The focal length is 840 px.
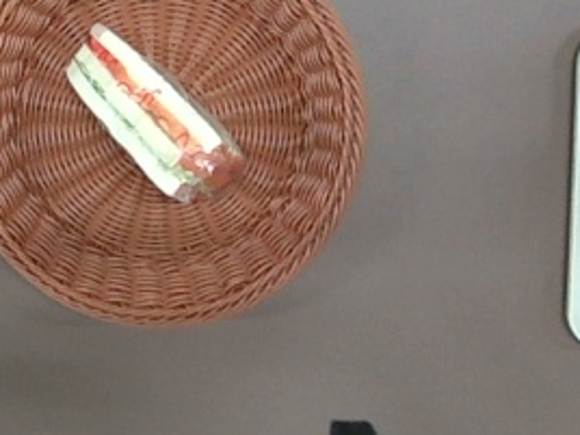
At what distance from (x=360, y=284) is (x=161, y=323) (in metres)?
0.168

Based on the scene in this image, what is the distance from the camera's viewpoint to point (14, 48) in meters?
0.544

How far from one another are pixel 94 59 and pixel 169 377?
256 millimetres

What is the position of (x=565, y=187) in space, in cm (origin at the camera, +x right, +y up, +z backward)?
(20.6, 2.4, -68.0)

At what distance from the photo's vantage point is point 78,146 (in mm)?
594

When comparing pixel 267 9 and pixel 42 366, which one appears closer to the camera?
pixel 267 9

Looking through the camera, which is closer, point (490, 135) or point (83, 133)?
point (83, 133)

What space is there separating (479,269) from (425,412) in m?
0.123

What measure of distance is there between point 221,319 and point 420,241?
0.540 feet

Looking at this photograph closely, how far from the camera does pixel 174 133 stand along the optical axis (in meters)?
0.539

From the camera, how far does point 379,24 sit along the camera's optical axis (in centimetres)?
62.8

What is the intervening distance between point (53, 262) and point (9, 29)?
0.539 feet

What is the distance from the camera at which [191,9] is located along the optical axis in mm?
586

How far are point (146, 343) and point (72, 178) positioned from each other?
0.141 m

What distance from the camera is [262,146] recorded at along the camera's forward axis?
0.613 meters

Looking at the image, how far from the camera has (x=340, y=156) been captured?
587mm

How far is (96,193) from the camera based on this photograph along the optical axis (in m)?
0.604

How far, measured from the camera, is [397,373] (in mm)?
689

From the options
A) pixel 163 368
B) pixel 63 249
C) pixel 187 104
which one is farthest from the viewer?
pixel 163 368

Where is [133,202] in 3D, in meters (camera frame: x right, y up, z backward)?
(-0.116, 0.011, -0.611)

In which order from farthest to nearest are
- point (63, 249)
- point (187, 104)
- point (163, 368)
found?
point (163, 368) → point (63, 249) → point (187, 104)

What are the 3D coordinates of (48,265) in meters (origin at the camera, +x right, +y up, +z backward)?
(-0.169, -0.034, -0.573)

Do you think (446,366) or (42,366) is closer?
(42,366)
